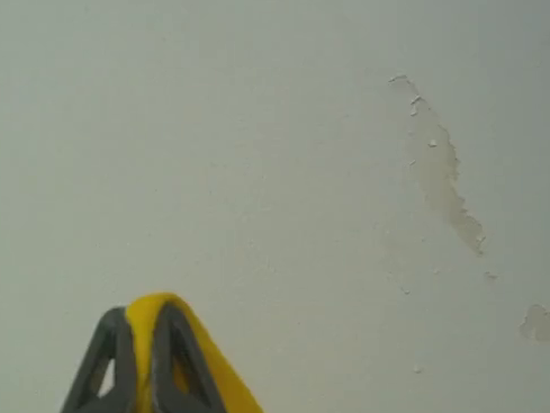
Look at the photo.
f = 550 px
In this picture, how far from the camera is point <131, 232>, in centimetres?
28.7
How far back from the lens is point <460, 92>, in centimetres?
32.3
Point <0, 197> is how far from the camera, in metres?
0.267
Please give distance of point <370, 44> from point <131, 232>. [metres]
0.168
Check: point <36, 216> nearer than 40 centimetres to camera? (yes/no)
Yes
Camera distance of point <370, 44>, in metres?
0.331
